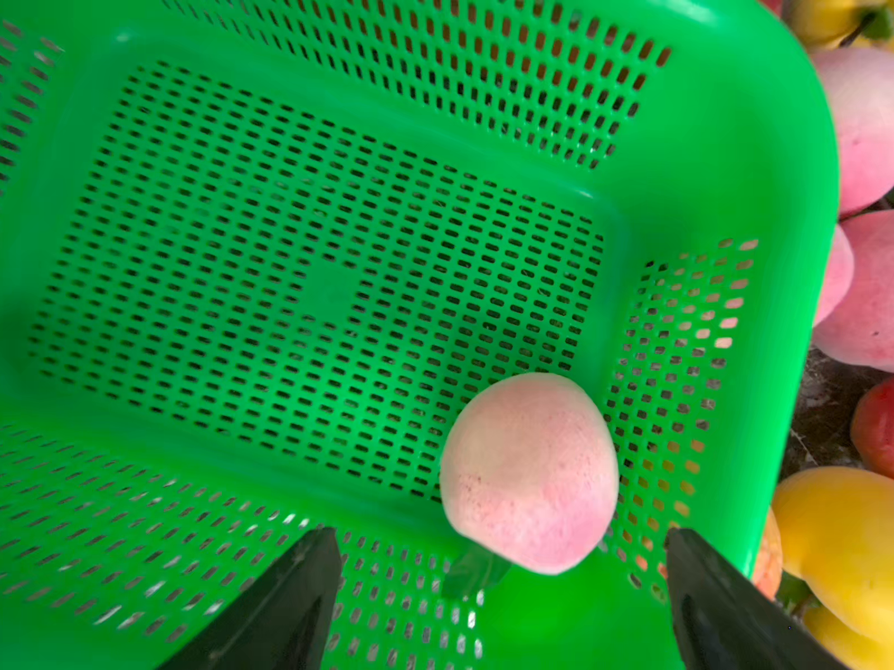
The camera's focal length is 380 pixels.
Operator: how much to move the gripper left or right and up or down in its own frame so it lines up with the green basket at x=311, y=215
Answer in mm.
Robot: left 102 mm / up 50 mm
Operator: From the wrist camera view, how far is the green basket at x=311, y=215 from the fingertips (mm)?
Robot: 185 mm
